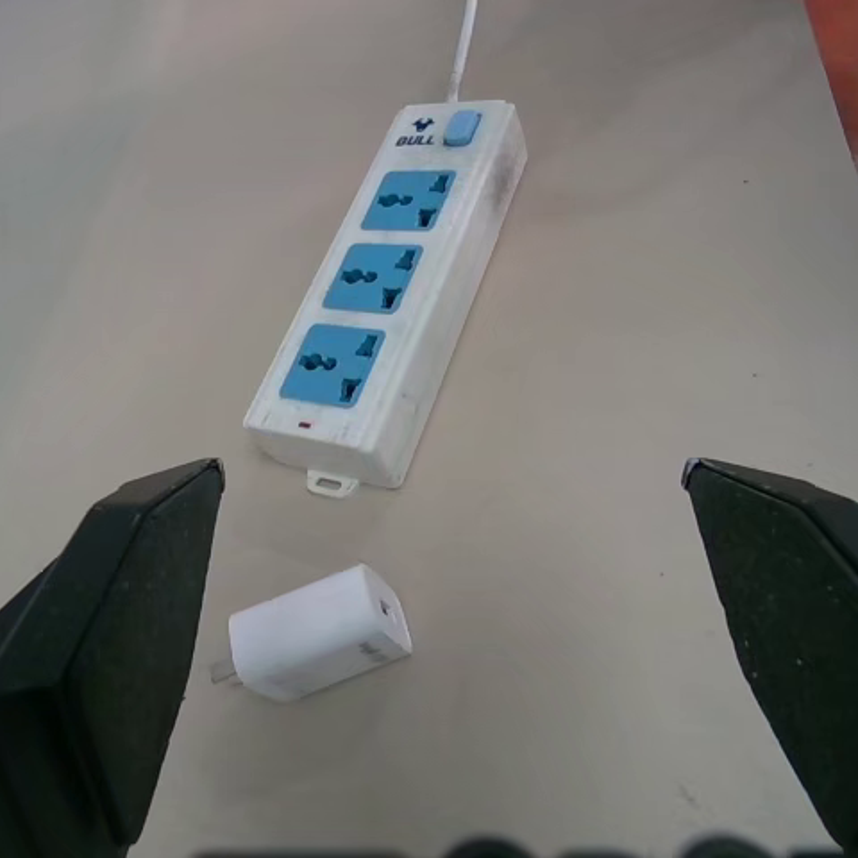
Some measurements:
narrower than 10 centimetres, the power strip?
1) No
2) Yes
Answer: 2
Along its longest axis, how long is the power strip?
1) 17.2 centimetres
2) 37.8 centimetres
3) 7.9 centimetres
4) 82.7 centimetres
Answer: 1
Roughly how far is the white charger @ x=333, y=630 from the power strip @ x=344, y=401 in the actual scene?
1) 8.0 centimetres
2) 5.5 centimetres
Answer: 1
